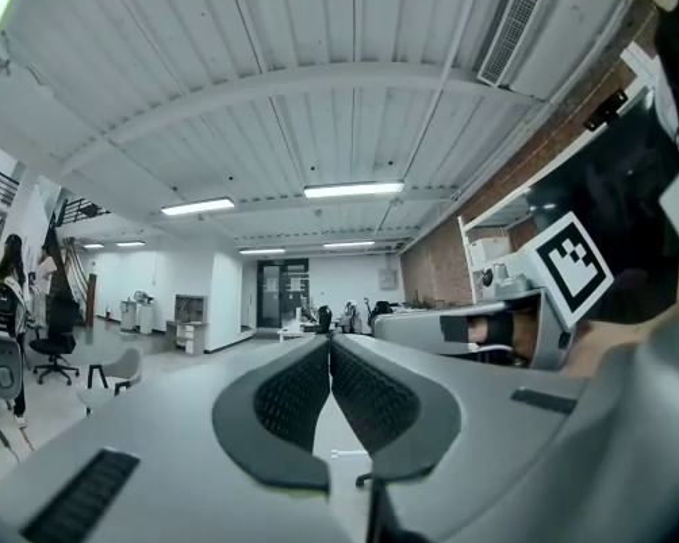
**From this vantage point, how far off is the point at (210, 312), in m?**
4.110 m

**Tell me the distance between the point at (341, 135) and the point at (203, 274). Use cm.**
420.4 cm

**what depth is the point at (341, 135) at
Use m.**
1.862 m

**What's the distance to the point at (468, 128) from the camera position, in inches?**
68.5 in

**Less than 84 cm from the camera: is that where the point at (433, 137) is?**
no

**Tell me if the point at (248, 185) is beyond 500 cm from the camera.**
no

